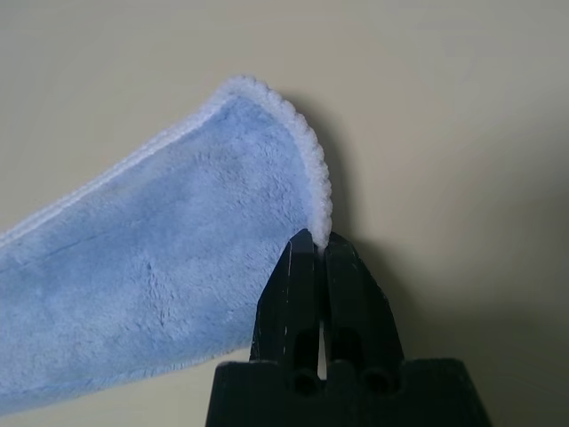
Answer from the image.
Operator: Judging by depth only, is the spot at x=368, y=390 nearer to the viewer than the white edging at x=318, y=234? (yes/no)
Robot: Yes
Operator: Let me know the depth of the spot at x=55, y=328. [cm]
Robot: 15.1 cm
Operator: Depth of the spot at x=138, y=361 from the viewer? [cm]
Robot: 14.1 cm
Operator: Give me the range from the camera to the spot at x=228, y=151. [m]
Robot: 0.141 m
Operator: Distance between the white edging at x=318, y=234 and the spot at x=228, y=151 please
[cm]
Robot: 5.3 cm
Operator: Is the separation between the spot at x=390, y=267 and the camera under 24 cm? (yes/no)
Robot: Yes
